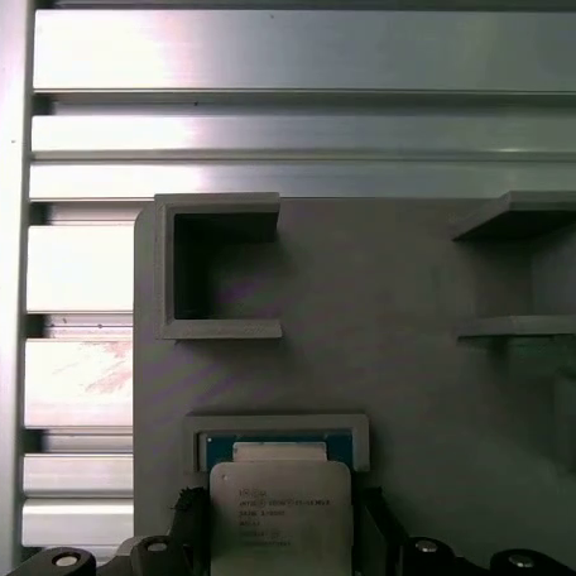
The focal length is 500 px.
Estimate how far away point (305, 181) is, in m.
0.178
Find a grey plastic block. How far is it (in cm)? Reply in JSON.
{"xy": [198, 428], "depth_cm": 15.3}
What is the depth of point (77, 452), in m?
0.173
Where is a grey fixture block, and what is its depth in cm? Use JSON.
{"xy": [550, 253], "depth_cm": 15.7}
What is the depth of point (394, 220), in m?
0.171
